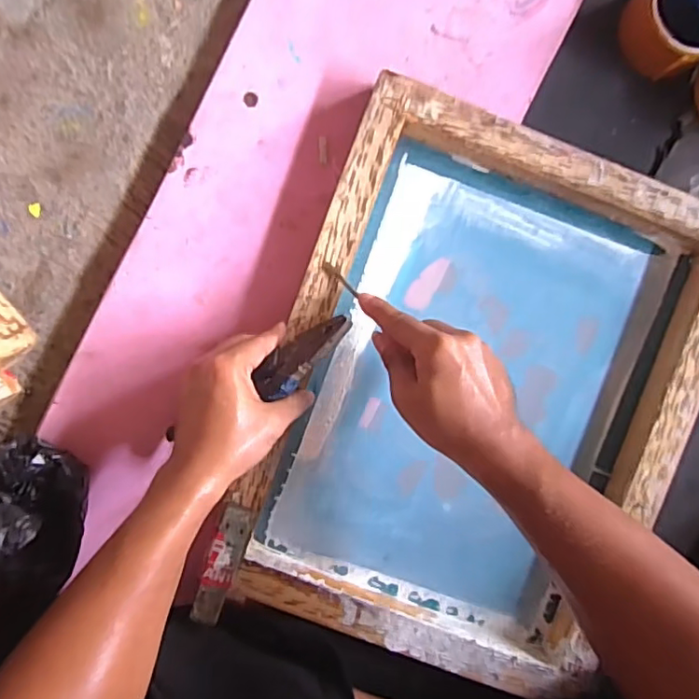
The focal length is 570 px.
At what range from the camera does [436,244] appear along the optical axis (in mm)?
548

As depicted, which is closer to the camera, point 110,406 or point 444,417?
point 444,417

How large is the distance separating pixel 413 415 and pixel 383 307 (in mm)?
94

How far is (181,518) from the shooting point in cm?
40.6

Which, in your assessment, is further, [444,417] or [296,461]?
[296,461]

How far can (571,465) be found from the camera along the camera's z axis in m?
0.566

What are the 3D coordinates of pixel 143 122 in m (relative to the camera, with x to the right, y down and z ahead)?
(-0.194, -0.211, 0.527)

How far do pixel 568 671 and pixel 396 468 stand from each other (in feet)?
0.774

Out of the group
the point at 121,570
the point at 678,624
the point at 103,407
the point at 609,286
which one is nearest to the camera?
the point at 678,624

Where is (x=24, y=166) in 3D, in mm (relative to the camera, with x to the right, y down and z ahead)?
(-302, -170, 513)

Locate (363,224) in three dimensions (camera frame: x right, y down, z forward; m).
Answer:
(0.011, -0.109, 0.511)

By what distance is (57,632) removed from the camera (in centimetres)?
35.5

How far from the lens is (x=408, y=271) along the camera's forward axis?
547 millimetres

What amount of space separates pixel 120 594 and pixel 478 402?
284 millimetres

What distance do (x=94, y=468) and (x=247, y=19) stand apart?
0.430 m

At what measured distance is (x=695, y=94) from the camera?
22.70 inches

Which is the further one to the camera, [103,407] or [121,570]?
[103,407]

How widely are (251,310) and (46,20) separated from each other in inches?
12.82

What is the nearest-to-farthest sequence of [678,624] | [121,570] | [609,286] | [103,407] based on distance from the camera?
[678,624] → [121,570] → [103,407] → [609,286]

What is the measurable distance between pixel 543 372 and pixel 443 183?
20.2cm

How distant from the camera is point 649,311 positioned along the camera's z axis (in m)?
0.571

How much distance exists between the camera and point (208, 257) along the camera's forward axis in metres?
0.522

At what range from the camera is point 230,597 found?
0.501m
